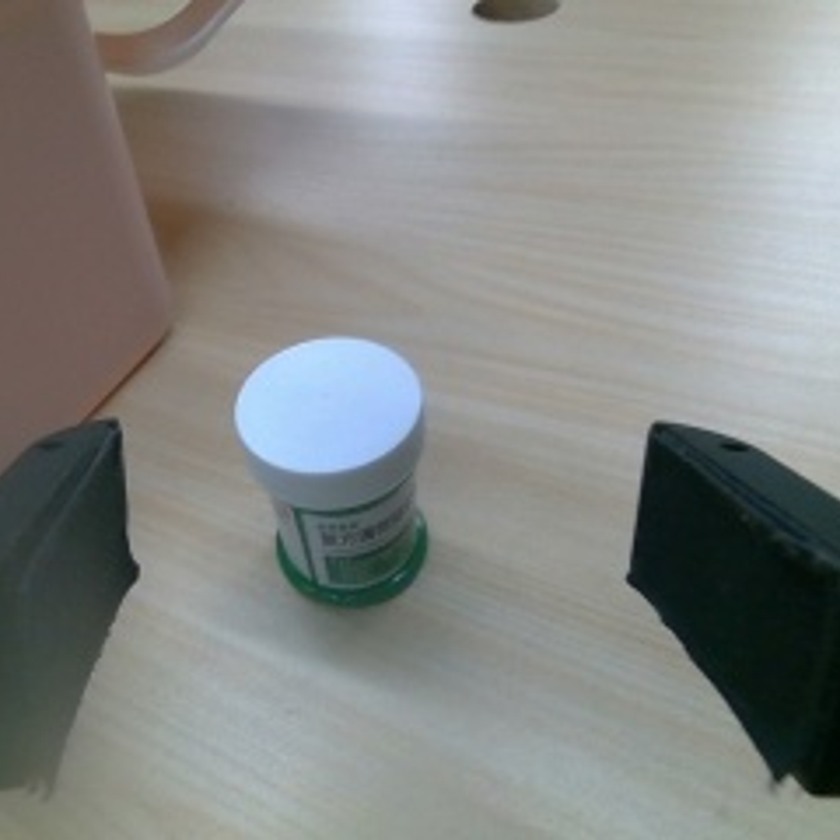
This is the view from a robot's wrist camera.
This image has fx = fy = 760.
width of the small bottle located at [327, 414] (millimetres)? roughly 33 millimetres
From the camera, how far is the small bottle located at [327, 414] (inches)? roughly 6.3 inches
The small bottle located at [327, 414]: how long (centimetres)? roughly 6.3 centimetres
